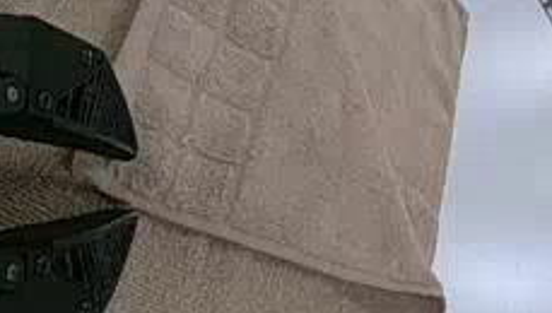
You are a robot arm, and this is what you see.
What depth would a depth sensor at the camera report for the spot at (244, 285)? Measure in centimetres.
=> 23.9 centimetres
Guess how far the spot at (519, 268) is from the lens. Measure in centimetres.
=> 45.9 centimetres
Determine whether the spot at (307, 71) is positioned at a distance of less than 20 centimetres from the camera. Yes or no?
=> no
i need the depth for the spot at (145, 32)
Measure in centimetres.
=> 22.6 centimetres
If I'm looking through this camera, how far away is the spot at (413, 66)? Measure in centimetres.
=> 38.6 centimetres
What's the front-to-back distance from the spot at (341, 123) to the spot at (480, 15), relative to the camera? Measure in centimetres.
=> 20.6 centimetres
